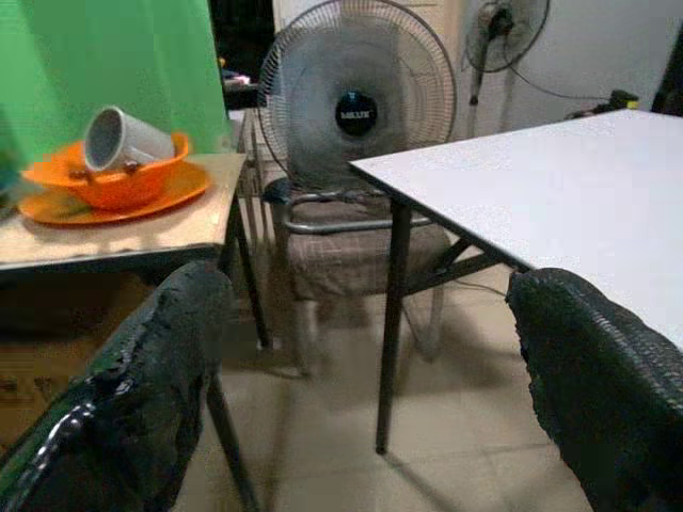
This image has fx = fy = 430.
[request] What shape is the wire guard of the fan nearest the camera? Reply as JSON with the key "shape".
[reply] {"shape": "round"}
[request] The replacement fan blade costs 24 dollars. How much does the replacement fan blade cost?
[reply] 24 dollars
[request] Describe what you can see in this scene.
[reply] Two tables stand in a room with a pale tiled floor, and a metal-framed chair sits between them. The table on the left holds orange dishes with a light-coloured cup tipped on its side, while the white table on the right looks mostly clear. Fans can be seen towards the back, and dark gripper fingers show at the lower edges.
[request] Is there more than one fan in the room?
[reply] Yes, there are two.
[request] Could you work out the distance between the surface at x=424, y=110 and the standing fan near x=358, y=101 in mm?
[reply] 145 mm.
